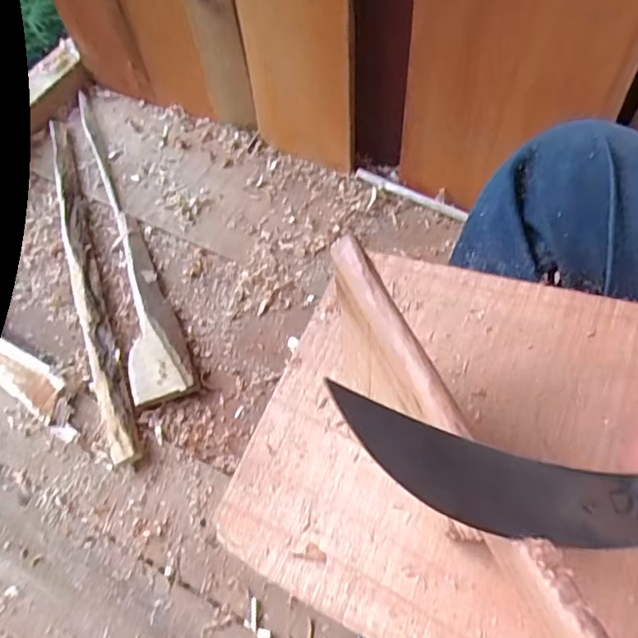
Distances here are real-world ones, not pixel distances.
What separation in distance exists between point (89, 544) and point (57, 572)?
1.14 inches

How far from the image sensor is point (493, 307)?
31.1 centimetres

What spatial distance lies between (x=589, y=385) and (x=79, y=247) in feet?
1.576

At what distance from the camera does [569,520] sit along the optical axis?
0.522ft

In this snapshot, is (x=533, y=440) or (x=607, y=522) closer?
(x=607, y=522)

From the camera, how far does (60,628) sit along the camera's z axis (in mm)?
408

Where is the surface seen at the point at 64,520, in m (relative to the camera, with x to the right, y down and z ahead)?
(-0.207, 0.164, 0.450)

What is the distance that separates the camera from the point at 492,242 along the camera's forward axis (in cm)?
34.6

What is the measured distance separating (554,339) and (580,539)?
0.151m

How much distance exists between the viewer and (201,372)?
1.658 ft

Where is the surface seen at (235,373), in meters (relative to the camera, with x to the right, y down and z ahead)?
(-0.076, 0.050, 0.504)

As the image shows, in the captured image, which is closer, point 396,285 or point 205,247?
point 396,285

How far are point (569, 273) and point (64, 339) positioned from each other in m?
0.448

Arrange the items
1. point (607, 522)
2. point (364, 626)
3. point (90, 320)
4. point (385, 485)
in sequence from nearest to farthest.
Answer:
point (607, 522), point (364, 626), point (385, 485), point (90, 320)

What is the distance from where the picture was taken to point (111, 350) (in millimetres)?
506

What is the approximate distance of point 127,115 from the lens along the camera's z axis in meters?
0.677

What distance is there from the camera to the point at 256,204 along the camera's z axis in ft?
1.933

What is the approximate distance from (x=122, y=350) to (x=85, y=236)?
141mm

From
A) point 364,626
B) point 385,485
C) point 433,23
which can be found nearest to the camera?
point 364,626

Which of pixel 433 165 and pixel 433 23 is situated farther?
pixel 433 165

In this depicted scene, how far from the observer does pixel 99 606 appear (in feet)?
1.365

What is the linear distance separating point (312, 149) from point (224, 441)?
323mm

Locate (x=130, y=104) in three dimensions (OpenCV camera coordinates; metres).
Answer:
(-0.235, -0.267, 0.687)
